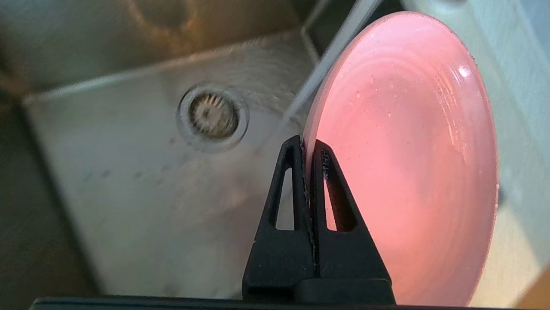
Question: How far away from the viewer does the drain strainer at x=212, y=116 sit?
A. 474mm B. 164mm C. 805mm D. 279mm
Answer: A.

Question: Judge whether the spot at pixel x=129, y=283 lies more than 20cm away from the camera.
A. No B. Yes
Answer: B.

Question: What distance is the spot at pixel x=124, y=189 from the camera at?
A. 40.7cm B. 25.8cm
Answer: A.

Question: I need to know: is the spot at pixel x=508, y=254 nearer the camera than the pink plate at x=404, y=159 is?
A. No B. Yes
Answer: A.

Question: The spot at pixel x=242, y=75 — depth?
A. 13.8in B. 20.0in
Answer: B.

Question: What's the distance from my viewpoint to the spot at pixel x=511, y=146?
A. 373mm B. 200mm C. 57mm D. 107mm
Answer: A.

